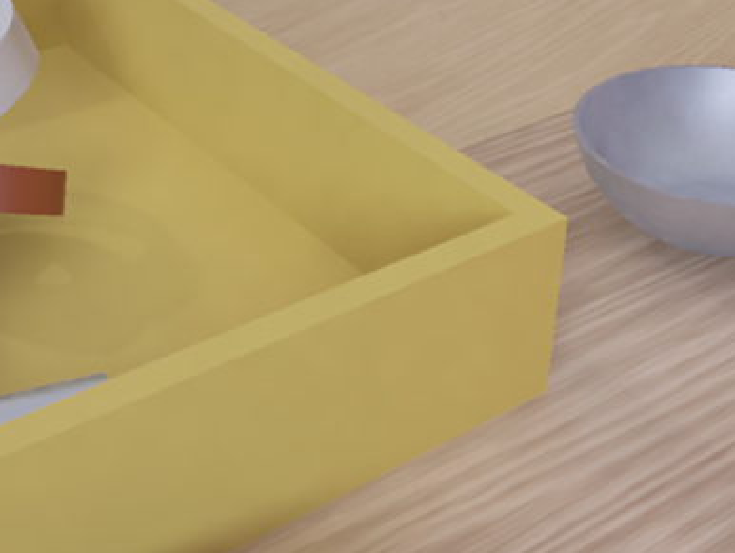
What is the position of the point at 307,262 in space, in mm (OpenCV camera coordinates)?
(-25, -6, 513)

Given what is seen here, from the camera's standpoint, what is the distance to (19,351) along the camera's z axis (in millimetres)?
462

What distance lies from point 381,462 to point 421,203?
102 mm

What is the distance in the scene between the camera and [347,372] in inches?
14.75

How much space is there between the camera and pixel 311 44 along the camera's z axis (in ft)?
2.328

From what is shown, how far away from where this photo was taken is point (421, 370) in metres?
0.397

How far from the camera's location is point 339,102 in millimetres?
477

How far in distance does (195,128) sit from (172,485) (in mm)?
278

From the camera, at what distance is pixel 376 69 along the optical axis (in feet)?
2.238

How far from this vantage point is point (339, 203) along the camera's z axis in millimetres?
503

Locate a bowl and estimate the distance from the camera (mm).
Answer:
(728, 157), 577 mm

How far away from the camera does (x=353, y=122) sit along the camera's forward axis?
474mm

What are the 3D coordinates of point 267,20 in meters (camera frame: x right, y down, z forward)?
(-0.061, -0.155, 0.740)
